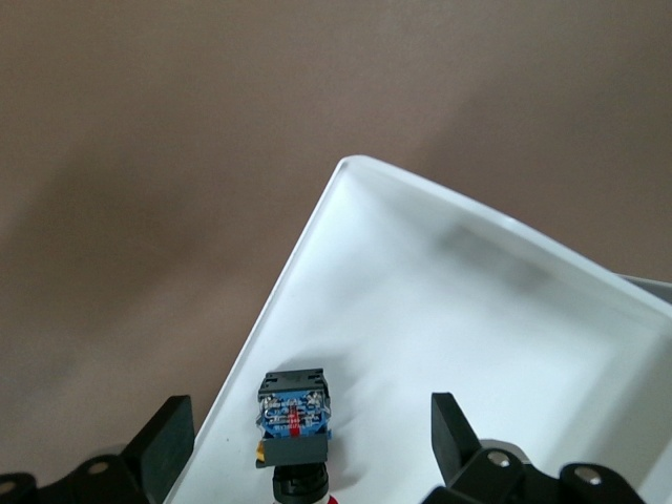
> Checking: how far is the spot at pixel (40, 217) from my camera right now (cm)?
around 36 cm
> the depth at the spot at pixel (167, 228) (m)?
around 0.36 m
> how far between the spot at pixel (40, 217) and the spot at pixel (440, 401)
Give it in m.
around 0.38 m
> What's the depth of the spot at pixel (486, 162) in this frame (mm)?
around 367 mm
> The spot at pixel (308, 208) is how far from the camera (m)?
around 0.37 m
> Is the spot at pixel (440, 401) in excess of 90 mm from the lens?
yes
